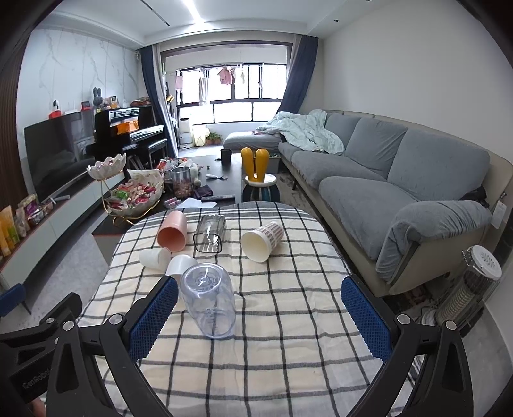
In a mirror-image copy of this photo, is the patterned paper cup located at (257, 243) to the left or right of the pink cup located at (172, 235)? Left.
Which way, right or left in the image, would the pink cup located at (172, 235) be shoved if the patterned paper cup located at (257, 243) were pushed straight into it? Left.
